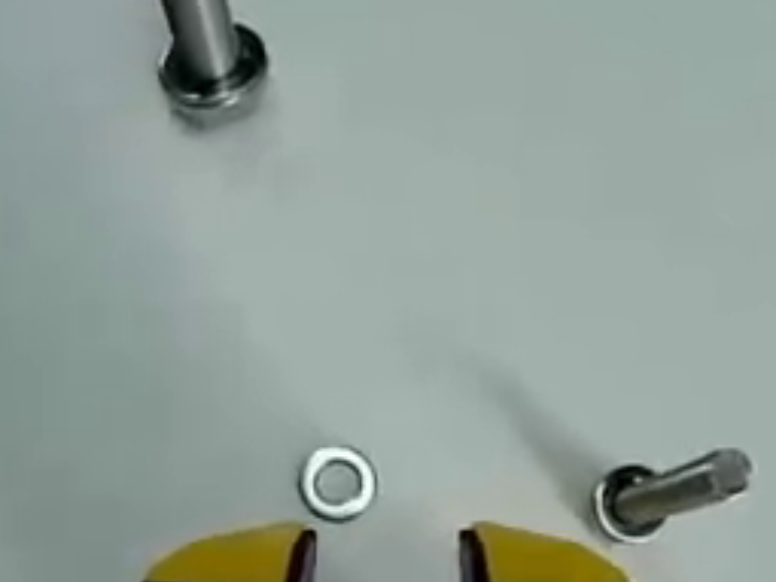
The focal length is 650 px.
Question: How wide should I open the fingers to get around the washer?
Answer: 2.0 centimetres

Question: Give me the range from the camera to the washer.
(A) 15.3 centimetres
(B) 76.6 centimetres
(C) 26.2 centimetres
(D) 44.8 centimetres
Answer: A

